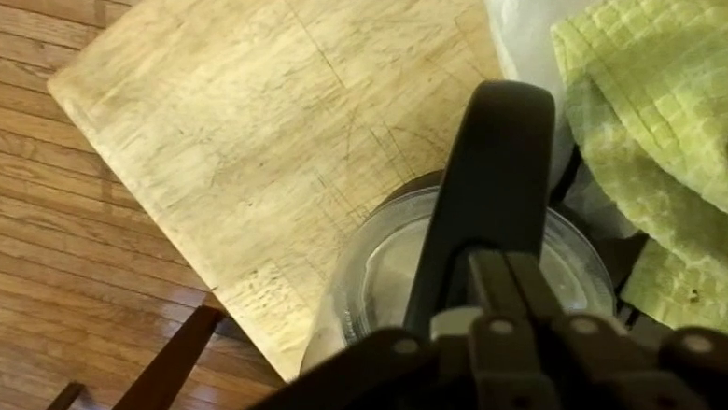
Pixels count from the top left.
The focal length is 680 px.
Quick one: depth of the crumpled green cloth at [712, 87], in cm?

29.3

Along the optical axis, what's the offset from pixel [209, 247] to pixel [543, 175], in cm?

-22.4

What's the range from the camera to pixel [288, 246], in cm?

45.0

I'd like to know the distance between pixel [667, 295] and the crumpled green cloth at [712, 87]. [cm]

11.6

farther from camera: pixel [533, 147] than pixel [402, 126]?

No

